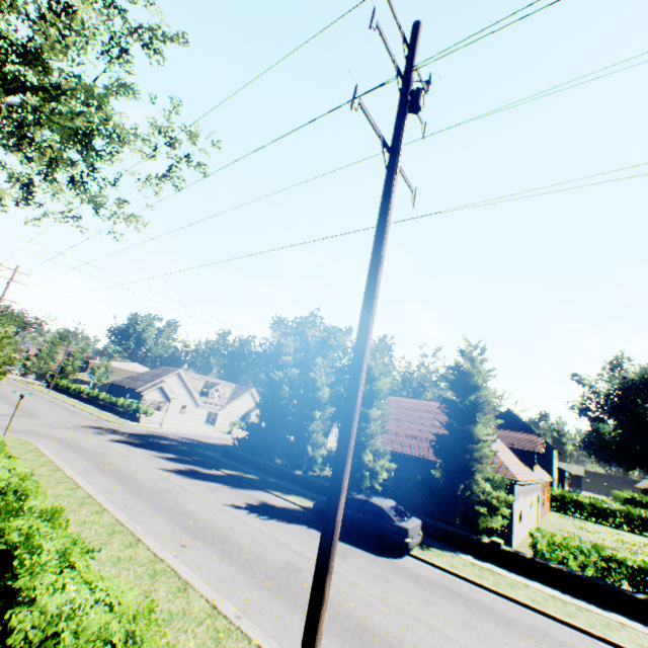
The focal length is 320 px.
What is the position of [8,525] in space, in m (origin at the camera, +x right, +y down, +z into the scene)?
(-5.16, 3.31, 5.30)

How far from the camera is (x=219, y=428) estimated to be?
51.1 m

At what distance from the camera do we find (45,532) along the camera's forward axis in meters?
5.72

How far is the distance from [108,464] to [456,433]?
18686 millimetres

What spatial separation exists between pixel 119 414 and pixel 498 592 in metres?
42.3

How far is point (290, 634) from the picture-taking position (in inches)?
274

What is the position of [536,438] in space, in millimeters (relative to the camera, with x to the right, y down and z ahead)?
(18321, 9926, 27984)

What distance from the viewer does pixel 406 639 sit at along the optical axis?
25.0ft

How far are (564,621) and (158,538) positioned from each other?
12899mm

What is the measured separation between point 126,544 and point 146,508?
3.48 m

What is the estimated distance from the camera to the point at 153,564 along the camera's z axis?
8.34m

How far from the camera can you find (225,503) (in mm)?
14773

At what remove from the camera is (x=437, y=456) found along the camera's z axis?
17781 mm

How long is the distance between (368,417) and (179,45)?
2262 cm

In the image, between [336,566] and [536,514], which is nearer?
[336,566]

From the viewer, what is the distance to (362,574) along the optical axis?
10.5 metres

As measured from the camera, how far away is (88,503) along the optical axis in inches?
445

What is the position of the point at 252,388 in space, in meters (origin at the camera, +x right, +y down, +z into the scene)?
(-13.46, 12.12, 61.09)

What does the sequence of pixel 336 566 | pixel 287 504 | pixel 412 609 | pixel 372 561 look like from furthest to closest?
pixel 287 504 → pixel 372 561 → pixel 336 566 → pixel 412 609

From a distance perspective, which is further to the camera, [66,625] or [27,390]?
[27,390]

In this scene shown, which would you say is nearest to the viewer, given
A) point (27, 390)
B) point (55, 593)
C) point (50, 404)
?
point (55, 593)

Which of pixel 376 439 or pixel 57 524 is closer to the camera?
pixel 57 524

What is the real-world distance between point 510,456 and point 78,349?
79.0 metres
